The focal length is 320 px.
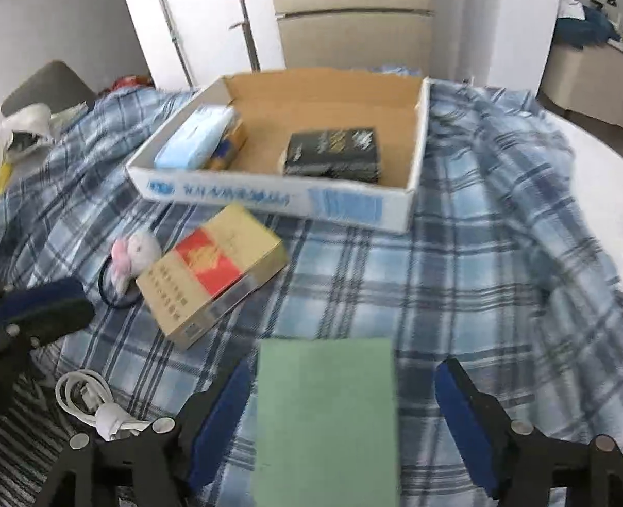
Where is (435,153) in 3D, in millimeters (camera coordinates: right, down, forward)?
(110, -92, 260)

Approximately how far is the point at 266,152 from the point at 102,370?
0.229 meters

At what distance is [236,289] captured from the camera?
0.183 m

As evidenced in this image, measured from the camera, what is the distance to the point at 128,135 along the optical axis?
0.337m

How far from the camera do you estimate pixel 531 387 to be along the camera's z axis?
0.442ft

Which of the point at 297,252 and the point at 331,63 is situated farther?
the point at 331,63

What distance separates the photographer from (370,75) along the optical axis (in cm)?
29.3

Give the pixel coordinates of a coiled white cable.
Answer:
(94, 402)

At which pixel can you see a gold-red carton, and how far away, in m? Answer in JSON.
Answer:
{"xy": [212, 271], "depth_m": 0.184}

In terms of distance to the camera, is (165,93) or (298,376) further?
(165,93)

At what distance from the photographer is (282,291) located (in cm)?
19.7

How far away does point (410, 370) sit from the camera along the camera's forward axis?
0.155 meters

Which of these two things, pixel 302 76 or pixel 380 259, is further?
pixel 302 76

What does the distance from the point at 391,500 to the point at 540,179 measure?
0.734ft

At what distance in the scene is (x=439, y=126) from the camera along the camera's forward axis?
278mm

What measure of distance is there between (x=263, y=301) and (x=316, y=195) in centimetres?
7.5

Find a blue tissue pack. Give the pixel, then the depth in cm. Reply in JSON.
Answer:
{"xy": [194, 136], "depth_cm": 23.8}

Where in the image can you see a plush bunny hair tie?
[132, 255]

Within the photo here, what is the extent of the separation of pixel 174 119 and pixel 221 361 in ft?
0.822

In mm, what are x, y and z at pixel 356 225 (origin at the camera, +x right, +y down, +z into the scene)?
(31, -20, 217)

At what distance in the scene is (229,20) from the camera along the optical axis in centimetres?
125.5

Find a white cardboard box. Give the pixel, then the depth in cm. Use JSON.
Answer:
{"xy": [269, 198], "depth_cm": 22.0}

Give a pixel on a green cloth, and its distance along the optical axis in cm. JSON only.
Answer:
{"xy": [328, 430], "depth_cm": 13.3}
